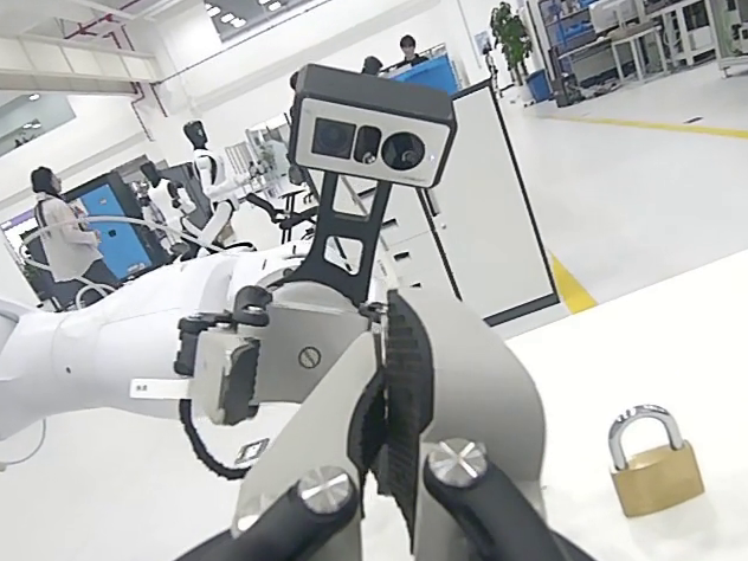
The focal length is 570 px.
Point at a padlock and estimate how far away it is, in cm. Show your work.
Location: (655, 481)
Endpoints: (613, 469), (690, 445)
Size in the image = √((690 - 613)² + (469 - 445)²) = 81 px
Physical size ≈ 4.2 cm
Distance = focal length · physical size / size in the image = 570 · 4.2 / 81 = 29.6 cm
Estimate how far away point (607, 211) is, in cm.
300.6
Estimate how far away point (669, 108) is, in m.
4.51
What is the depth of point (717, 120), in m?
3.71
